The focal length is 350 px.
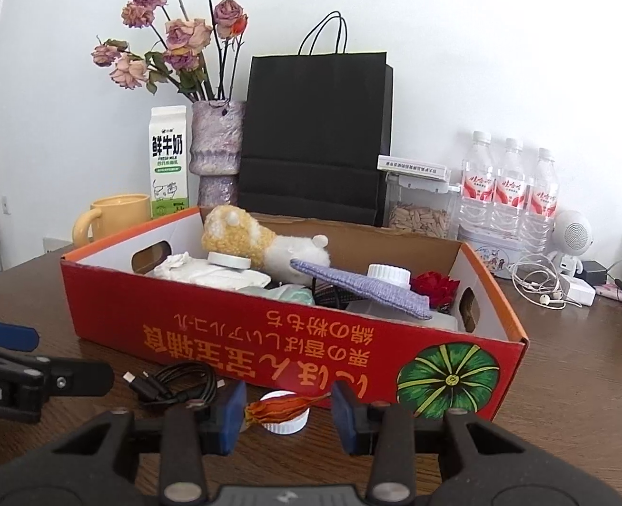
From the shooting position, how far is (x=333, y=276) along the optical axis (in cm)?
22.3

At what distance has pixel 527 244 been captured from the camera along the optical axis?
542 millimetres

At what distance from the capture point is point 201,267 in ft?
0.985

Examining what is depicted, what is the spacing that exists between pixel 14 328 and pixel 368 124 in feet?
1.717

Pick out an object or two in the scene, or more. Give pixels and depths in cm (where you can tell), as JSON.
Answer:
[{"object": "red flower", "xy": [433, 287]}, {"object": "red box", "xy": [241, 323], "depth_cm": 19.6}, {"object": "black cable", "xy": [188, 385]}, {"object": "dried orange flower", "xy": [276, 409]}]

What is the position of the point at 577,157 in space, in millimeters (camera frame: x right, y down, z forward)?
(497, -200, 509)

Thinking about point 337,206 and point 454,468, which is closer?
point 454,468

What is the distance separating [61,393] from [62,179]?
3.825 ft

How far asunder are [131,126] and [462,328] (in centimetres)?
90.4

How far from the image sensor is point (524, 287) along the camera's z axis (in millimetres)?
458

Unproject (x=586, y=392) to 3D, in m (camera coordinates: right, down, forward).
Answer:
(0.248, 0.110, 0.224)

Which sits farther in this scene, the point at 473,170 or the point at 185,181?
the point at 185,181

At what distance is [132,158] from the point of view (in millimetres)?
841

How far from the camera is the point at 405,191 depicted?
21.26 inches

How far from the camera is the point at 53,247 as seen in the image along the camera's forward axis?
3.528 feet

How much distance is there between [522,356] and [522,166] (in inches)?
19.83

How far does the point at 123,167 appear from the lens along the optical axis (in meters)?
0.860

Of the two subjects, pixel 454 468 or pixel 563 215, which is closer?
pixel 454 468
